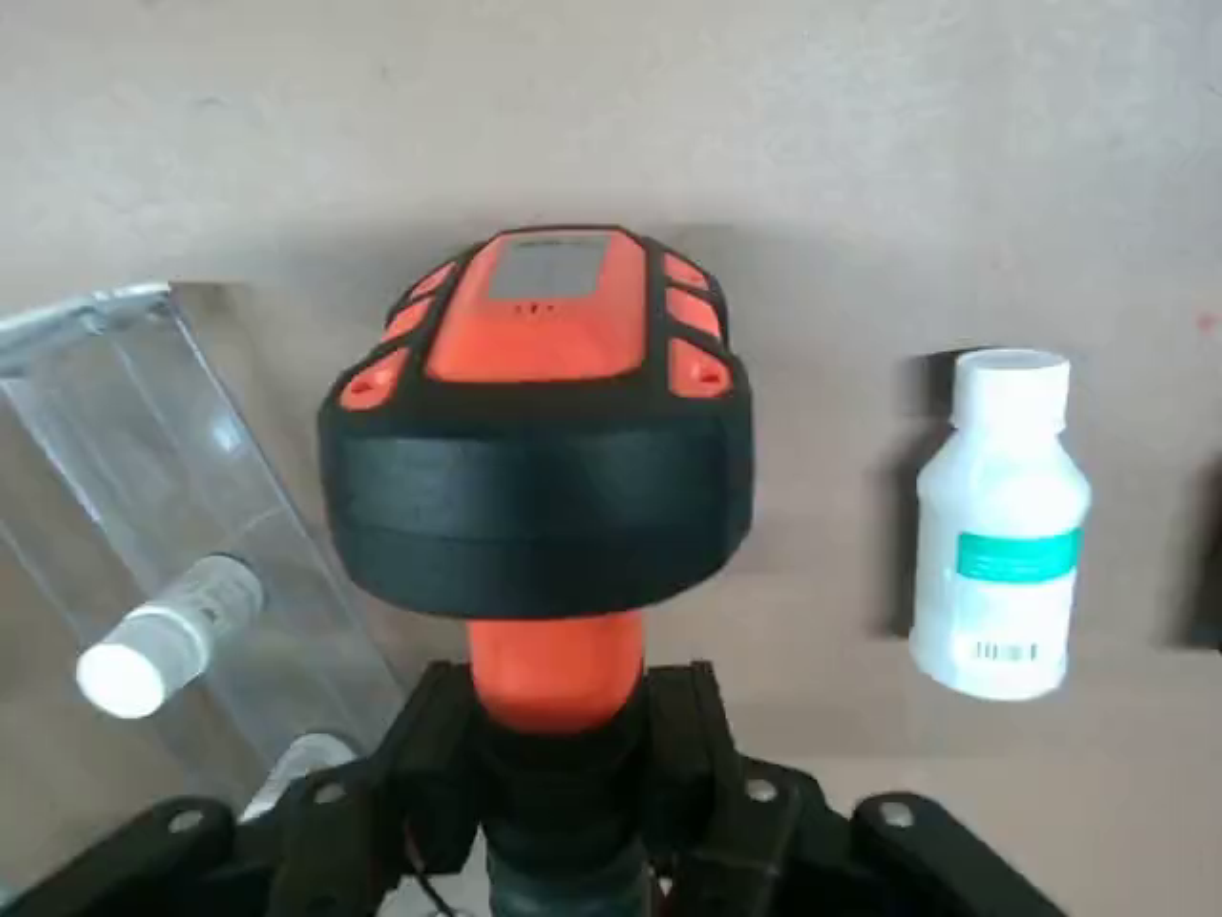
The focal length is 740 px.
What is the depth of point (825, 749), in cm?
28.4
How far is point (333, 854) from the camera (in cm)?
8.9
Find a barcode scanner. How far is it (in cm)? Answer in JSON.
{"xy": [539, 432], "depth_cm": 8.1}
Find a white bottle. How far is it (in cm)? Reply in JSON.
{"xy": [1001, 520], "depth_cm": 20.2}
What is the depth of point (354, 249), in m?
0.23
